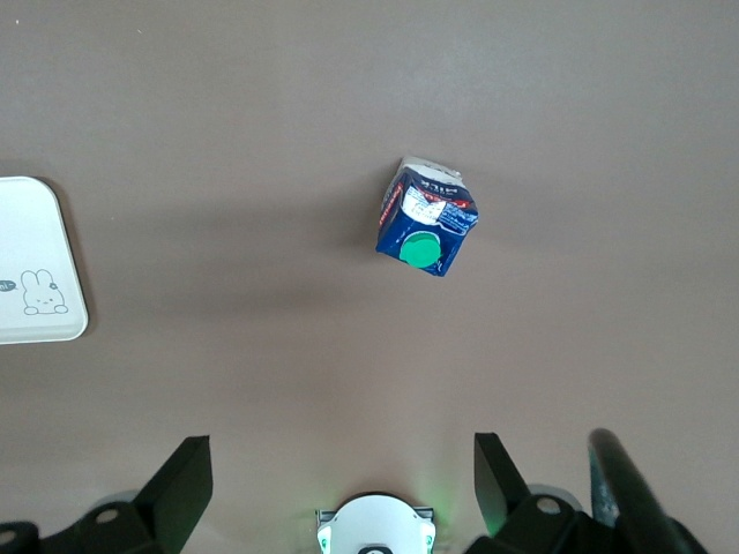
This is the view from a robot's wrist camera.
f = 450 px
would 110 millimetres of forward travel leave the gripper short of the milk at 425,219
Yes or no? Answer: Yes
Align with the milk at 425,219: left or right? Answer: right
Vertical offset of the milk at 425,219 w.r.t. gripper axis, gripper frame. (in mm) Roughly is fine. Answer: up: 84
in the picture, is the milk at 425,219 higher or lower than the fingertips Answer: Higher
